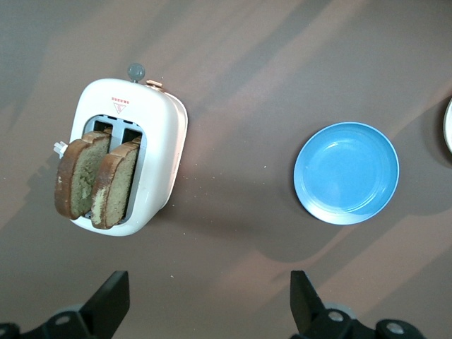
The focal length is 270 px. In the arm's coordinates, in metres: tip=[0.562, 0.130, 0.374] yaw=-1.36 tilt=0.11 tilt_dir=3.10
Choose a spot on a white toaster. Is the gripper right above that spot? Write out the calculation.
White toaster: at (159, 141)
Where the gripper would land: (228, 165)
Offset right in the image ≈ -0.090 m
Offset up in the image ≈ 0.062 m
Image right, in the arm's axes = (cos(yaw), sin(yaw)) = (cos(-1.36), sin(-1.36)) = (0.209, -0.978)
Image up, in the arm's axes = (-sin(yaw), cos(yaw)) = (0.978, 0.209)
Move = offset right × image right + offset up × image up = -0.090 × (0.209, -0.978) + 0.062 × (0.978, 0.209) = (0.042, 0.101) m
Goal = tip + move = (0.562, 0.130) + (0.042, 0.101) = (0.604, 0.231) m
Length of the move = √(0.042² + 0.101²) = 0.109 m
Lined up (within 0.02 m)? 0.109 ≥ 0.02, so no
